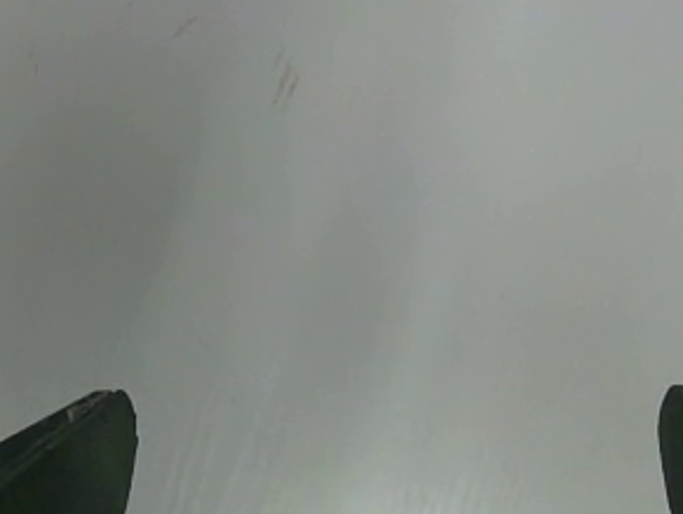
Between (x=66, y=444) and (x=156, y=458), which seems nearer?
(x=66, y=444)

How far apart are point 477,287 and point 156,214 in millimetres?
110

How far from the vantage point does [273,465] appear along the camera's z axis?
0.29m

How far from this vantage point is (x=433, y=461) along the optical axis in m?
0.30

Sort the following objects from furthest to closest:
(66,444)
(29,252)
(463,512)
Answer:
(463,512), (29,252), (66,444)

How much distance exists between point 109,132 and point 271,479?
12.1 centimetres

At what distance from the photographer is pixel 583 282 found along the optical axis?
324 mm

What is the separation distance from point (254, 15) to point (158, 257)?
0.09m

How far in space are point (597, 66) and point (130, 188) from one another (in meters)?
0.17

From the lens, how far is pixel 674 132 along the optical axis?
1.116 feet

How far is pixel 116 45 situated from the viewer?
0.30m

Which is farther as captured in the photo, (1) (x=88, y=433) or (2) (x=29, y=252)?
(2) (x=29, y=252)

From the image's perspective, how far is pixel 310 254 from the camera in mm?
303

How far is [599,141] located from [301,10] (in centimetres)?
11.7

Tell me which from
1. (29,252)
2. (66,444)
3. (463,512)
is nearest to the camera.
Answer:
(66,444)

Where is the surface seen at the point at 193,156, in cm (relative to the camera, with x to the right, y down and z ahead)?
(-4.7, -3.2, 29.7)

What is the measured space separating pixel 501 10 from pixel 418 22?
0.104 ft

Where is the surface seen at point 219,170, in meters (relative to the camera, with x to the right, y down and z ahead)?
(-0.039, -0.028, 0.299)

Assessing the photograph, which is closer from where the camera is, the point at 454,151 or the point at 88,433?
the point at 88,433

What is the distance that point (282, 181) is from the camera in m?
0.30

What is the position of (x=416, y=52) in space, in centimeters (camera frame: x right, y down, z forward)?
(2.6, -7.0, 31.9)

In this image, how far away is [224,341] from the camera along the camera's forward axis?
0.961 feet

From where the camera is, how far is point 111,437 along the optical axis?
0.460ft
